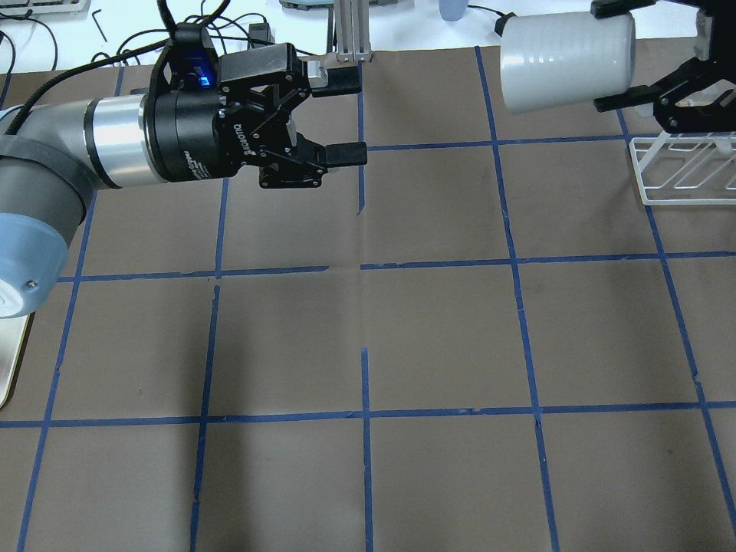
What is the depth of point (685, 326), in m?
0.816
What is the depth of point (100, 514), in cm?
74.7
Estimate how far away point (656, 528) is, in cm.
70.9
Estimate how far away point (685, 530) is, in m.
0.702
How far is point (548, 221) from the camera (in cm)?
90.3
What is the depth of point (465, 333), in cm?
83.0
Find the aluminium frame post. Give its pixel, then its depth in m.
(353, 21), 0.978 m
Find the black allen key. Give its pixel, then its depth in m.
(93, 14), 1.290 m
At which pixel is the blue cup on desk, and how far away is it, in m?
(451, 11), 1.189 m
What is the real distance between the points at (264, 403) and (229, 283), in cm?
21.1
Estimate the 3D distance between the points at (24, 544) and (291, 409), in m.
0.407
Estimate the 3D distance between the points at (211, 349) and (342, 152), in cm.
46.5
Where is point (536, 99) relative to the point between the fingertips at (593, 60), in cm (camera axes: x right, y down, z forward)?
-3.9, 2.5, 0.9
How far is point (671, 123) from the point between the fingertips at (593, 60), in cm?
7.3
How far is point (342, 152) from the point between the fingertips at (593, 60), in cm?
21.6
